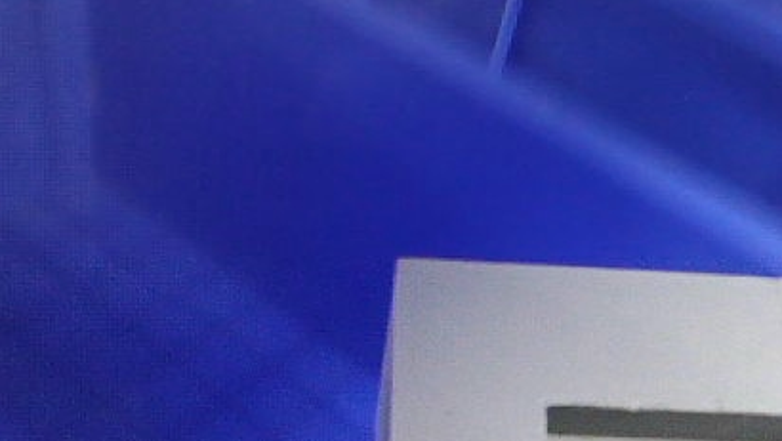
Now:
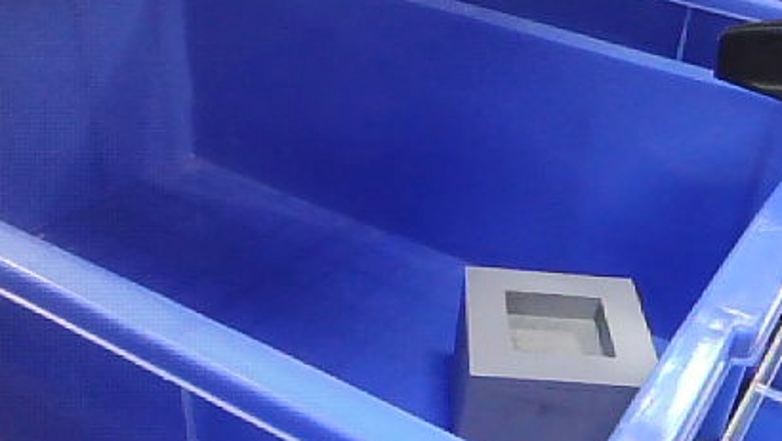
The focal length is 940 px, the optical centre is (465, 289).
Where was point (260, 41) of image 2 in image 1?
[197, 58]
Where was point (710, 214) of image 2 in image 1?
out of view
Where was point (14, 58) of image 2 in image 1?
out of view
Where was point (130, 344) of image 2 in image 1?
out of view
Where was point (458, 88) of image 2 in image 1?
[493, 231]
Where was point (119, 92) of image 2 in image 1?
out of view
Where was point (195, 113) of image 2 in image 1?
[98, 124]
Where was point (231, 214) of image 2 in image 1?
[124, 306]
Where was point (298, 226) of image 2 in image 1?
[220, 343]
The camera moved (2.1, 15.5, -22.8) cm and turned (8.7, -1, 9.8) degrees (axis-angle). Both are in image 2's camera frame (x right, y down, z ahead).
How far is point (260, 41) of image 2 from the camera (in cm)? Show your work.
Match in image 1: (197, 58)
Lens distortion: small
Corrected for the turn = (197, 58) rotated by (-8.7, 1, -9.8) degrees = (198, 251)
Shift in y = 251 − 41 = 210 px
Pixels from centre = 251 − 289 = -38 px
Depth = (focal length × move down − pixels from centre × move ahead) / shift = (940 × 15.5 − (-38) × (-22.8)) / 210 = (14570 − 866.4) / 210 = 13703.6 / 210 = 65.3 cm
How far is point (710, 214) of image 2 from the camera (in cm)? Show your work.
Match in image 1: out of view, so can't triangulate
Depth ≈ 54.0 cm
